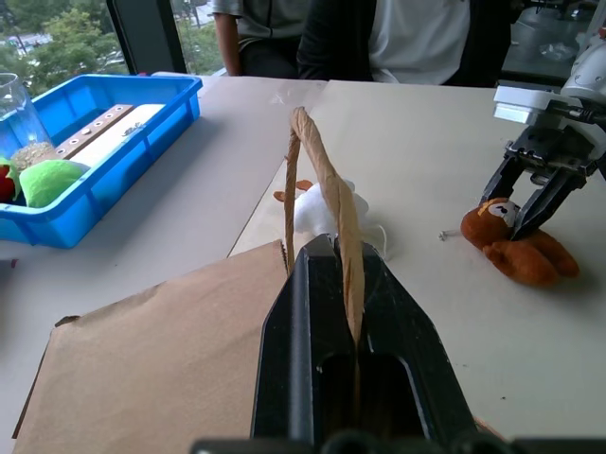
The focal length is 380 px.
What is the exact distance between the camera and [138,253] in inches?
14.81

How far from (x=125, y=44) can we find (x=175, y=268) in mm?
1080

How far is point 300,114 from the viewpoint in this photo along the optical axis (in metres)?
0.09

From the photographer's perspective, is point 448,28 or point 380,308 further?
point 448,28

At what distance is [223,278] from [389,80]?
2.461ft

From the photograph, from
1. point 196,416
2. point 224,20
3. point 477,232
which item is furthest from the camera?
point 224,20

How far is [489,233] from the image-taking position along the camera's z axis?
0.33m

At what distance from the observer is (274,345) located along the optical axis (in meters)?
0.06

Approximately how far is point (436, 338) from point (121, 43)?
135.9cm

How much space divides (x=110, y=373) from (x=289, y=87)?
582 mm

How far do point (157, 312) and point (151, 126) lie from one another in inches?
11.66

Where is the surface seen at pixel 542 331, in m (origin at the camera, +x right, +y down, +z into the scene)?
(0.183, 0.079, 0.284)

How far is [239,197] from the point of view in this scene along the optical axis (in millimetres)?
440

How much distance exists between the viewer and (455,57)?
87.3cm

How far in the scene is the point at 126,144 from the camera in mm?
436

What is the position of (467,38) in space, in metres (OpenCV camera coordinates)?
(0.377, -0.440, 0.849)

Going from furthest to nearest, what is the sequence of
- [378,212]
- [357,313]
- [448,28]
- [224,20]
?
1. [224,20]
2. [448,28]
3. [378,212]
4. [357,313]

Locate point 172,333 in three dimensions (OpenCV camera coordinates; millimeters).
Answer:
(-89, 71, 254)

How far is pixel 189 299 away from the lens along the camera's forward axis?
0.937 ft

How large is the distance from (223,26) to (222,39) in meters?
0.04

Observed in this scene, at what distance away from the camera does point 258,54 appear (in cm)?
119.0

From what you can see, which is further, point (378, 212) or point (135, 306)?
point (378, 212)

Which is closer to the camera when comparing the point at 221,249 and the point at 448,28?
the point at 221,249
